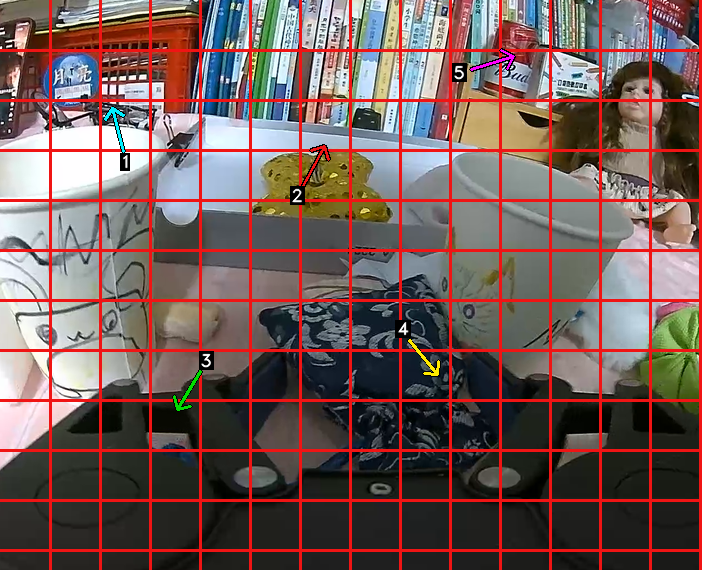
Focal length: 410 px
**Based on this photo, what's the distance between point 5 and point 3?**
58.4 cm

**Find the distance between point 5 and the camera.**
47.9 cm

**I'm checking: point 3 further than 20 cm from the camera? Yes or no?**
no

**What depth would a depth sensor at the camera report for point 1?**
41.4 cm

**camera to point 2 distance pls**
40.4 cm

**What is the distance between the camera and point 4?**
14.0 cm

